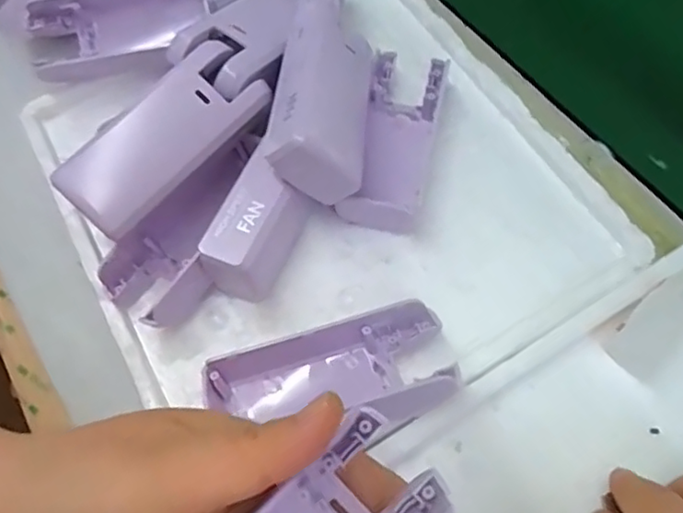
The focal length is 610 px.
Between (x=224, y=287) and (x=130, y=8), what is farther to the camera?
(x=130, y=8)

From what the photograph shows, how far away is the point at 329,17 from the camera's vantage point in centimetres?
32.7

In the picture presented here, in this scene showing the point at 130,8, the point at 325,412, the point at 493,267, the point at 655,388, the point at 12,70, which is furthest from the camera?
the point at 12,70

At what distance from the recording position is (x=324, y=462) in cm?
20.3

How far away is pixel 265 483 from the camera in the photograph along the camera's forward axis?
0.579 feet

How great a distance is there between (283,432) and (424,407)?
104mm

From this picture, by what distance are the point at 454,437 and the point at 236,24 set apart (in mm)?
229

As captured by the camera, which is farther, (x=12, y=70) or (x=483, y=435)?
(x=12, y=70)

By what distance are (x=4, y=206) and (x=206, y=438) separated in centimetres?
47.3

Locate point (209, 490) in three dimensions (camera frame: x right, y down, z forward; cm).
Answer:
(-3.7, 6.5, 17.1)

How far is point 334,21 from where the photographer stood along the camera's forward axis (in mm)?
322

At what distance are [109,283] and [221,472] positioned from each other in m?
0.16

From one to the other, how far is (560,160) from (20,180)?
1.508 feet

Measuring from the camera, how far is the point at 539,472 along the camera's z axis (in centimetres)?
26.7

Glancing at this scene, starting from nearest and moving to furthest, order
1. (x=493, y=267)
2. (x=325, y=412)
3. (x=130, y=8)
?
(x=325, y=412)
(x=493, y=267)
(x=130, y=8)

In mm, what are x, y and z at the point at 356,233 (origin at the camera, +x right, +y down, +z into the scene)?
(8, -12, 322)

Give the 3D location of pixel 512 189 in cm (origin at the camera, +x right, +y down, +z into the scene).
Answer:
(9.2, -3.6, 32.5)

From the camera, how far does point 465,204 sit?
324 mm

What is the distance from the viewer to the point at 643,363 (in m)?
0.28

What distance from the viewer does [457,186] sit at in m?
0.33

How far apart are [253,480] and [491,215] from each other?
199 mm

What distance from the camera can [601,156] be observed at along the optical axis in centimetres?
35.9
